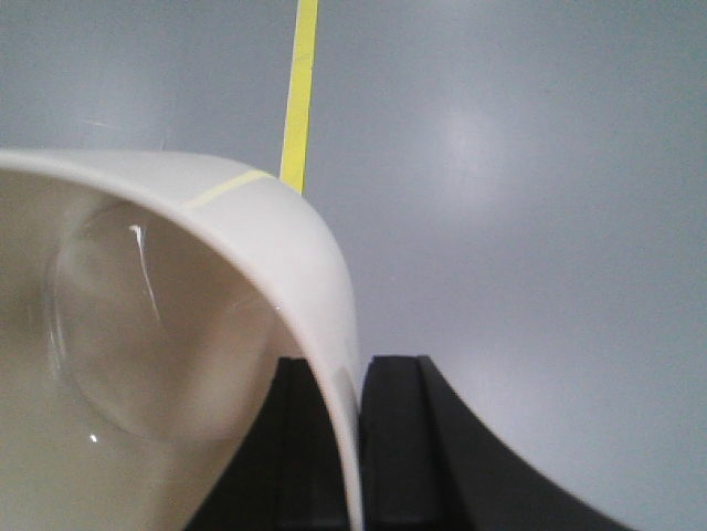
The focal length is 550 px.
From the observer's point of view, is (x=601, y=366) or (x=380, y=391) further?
(x=601, y=366)

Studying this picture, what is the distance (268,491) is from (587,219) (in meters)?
1.323

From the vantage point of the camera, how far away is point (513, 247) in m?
1.215

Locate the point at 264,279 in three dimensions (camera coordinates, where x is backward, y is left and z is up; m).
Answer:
(-0.087, 0.014, -0.005)

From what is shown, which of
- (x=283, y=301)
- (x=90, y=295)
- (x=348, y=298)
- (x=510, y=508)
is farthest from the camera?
(x=90, y=295)

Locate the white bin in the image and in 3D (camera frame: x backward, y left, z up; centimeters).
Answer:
(166, 333), at (-18.0, 6.1, -2.8)

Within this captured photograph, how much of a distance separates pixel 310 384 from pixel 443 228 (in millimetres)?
1117

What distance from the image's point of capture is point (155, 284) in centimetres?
17.5

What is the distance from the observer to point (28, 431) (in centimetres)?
17.1

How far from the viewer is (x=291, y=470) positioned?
8.1cm

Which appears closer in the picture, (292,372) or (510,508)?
(510,508)

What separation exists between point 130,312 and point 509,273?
3.635 ft

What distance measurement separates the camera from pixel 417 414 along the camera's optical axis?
0.095 m

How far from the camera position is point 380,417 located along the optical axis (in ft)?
0.304

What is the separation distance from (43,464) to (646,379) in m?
1.236

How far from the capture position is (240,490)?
0.245 ft

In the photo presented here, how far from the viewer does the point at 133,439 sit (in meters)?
0.182

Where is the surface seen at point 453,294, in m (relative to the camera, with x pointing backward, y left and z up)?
(-1.111, -0.204, -0.096)
